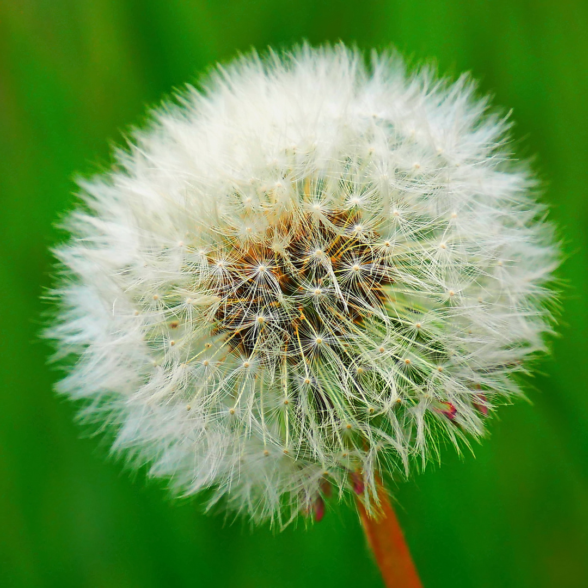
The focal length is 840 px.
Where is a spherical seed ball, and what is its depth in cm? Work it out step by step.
Location: (302, 278)
Edges: (69, 394), (524, 169)
Apparent span = sqrt((524 - 69)^2 + (394 - 169)^2) = 508 px
Physical span: about 4.4 cm
Distance = focal length * physical span / apparent span = 840 * 4.4 / 508 = 7.3 cm
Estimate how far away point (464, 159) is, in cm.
7.7
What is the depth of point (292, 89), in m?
0.080
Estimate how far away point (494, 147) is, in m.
0.080
